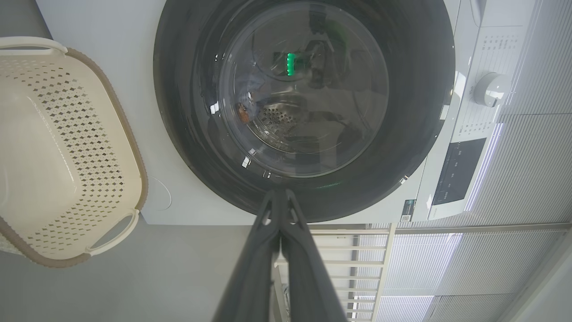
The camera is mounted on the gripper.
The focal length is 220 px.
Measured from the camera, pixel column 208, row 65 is 14.0 inches away.
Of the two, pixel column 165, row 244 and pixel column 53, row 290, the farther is pixel column 165, row 244.
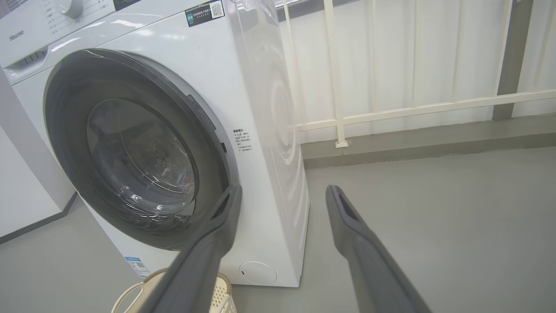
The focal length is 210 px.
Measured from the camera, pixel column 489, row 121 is 47.0 inches away.
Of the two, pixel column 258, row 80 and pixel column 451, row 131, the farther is pixel column 451, row 131.
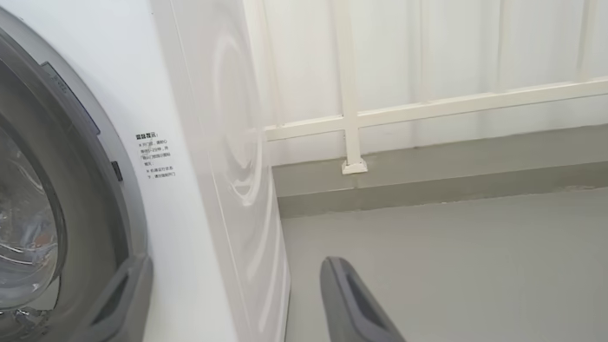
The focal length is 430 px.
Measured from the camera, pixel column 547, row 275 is 36.2 inches away.
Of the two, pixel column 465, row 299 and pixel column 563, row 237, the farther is pixel column 563, row 237.
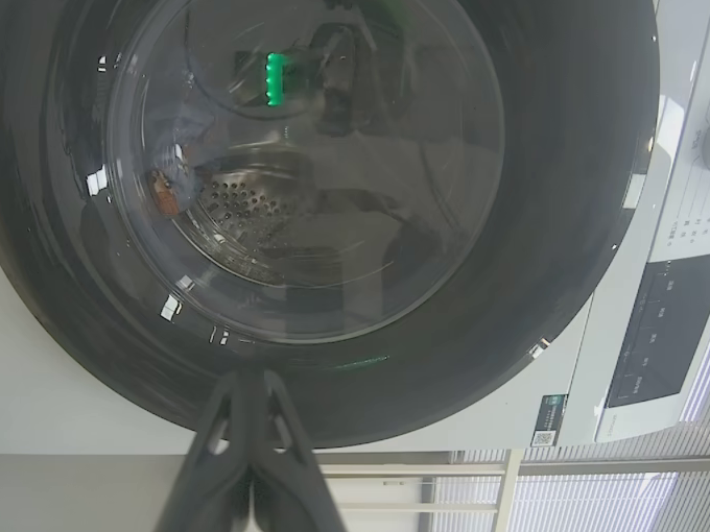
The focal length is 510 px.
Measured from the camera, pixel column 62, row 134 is 13.8 inches away.
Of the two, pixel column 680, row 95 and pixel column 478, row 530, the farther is pixel column 478, row 530.
